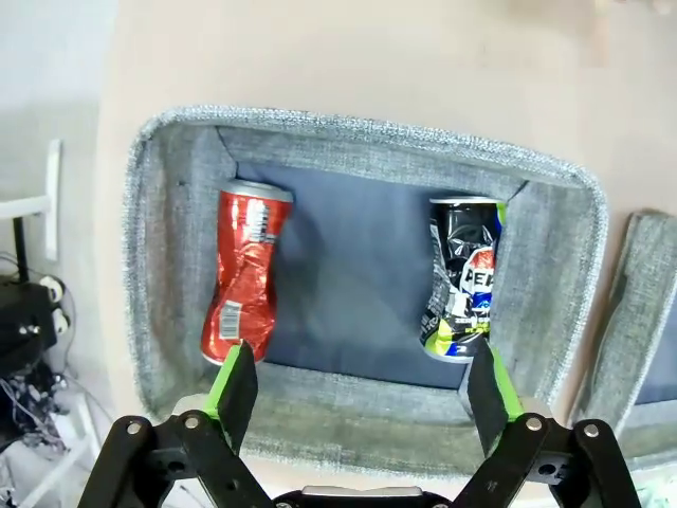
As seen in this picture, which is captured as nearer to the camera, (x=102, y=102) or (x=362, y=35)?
(x=362, y=35)

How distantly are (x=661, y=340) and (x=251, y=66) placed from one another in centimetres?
45.4

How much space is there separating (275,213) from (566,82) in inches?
9.79

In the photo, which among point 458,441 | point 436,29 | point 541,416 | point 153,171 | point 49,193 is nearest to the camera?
point 541,416

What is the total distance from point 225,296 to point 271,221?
0.204 feet

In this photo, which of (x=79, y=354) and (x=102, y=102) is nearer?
(x=102, y=102)

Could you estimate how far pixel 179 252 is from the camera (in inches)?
10.88

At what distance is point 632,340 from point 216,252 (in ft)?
1.110

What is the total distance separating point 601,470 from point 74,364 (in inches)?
77.58

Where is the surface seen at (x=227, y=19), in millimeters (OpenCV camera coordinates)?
(-92, -192, 257)

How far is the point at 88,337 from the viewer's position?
4.615ft

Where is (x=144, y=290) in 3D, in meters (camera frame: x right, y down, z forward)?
(-0.133, 0.021, 0.234)

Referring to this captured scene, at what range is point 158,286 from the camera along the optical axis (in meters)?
0.251

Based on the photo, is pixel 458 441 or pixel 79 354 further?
pixel 79 354

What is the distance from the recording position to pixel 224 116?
195mm

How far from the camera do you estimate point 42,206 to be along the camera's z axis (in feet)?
3.919

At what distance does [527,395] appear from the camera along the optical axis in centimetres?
24.2

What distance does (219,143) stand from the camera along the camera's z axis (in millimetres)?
263

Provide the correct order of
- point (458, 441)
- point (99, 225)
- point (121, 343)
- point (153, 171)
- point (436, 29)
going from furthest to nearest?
point (121, 343), point (99, 225), point (458, 441), point (436, 29), point (153, 171)

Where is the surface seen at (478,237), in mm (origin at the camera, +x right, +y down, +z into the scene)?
(85, -14, 232)

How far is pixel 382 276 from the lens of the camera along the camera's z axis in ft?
0.960

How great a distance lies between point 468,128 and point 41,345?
1.611 metres

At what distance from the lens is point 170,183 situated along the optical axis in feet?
0.803
